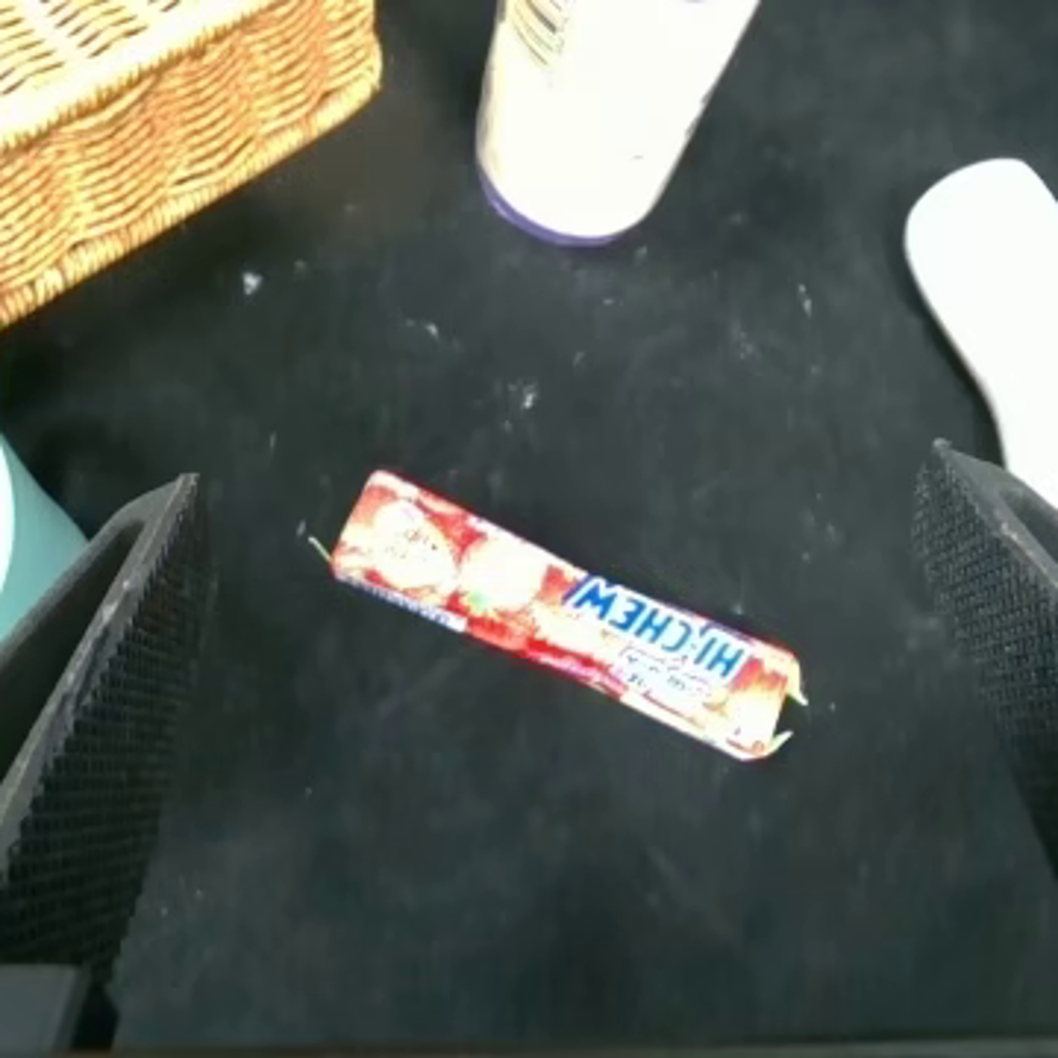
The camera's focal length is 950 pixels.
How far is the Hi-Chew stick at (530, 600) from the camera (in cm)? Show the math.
True span ≈ 12.5 cm
Edge pixels: (348, 518), (779, 713)
Apparent span = √((779 - 348)² + (713 - 518)²) = 473 px
Distance from the camera = focal length × true span / apparent span = 950 × 12.5 / 473 = 25.1 cm
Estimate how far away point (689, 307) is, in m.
0.30
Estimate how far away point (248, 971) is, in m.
0.23
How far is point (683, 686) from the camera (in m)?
0.25
